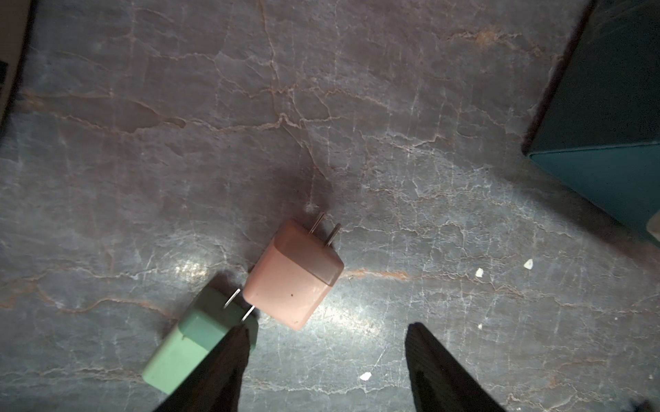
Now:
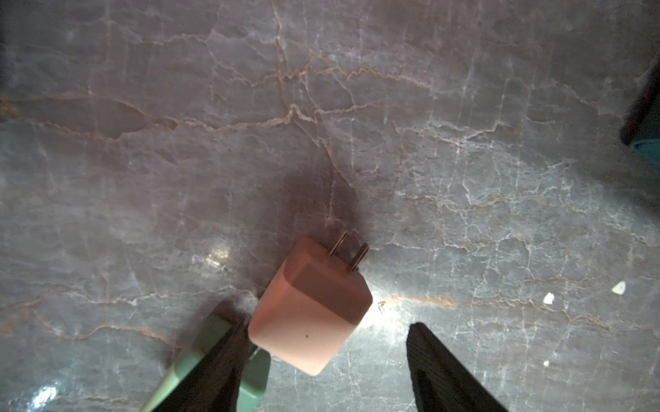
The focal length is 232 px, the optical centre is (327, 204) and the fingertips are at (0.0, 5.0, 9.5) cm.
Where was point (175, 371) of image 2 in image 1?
[170, 339]
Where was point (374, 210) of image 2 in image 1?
[345, 200]
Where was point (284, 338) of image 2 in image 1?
[273, 296]
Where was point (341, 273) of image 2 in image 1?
[319, 246]
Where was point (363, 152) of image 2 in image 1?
[337, 153]
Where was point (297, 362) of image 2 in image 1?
[283, 318]
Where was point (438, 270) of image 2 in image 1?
[395, 249]
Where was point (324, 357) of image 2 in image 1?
[305, 313]
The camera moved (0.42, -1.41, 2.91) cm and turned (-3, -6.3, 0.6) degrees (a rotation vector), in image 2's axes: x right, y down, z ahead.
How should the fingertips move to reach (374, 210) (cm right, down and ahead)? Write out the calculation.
Match in image 1: (345, 200)
Lens distortion: small
Corrected for the turn = (345, 200) rotated by (3, 6.3, -0.6) degrees = (371, 187)
Disparity in y = 187 - 210 = -23 px
Pixels from centre = 187 - 204 = -17 px
Depth = (focal length * move down - pixels from centre * move ahead) / disparity = (232 * (-1.41) - (-17) * 2.91) / (-23) = (-327.12 - (-49.47)) / (-23) = -277.65 / (-23) = 12.1 cm
Right of the camera = (x - centre x) * depth / focal length = (374 - 327) * 12.1 / 232 = 2.5 cm
Down from the camera = (y - centre y) * depth / focal length = (210 - 204) * 12.1 / 232 = 0.3 cm
Offset = (right, down, depth) - fingertips = (2.5, 0.3, 12.1) - (0.0, 5.0, 9.5) = (2.5, -4.7, 2.6) cm
Between the fingers? no
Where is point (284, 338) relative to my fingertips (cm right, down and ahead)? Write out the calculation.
Match in image 1: (273, 296)
Lens distortion: small
Corrected for the turn = (273, 296) rotated by (3, 6.3, -0.6) degrees = (301, 281)
Disparity in y = 281 - 338 = -57 px
Pixels from centre = 281 - 204 = 77 px
Depth = (focal length * move down - pixels from centre * move ahead) / disparity = (232 * (-1.41) - 77 * 2.91) / (-57) = (-327.12 - 224.07) / (-57) = -551.19 / (-57) = 9.7 cm
Right of the camera ~ -1.8 cm
Down from the camera ~ 5.2 cm
Offset = (right, down, depth) - fingertips = (-1.8, 5.2, 9.7) - (0.0, 5.0, 9.5) = (-1.8, 0.2, 0.2) cm
Between the fingers? yes
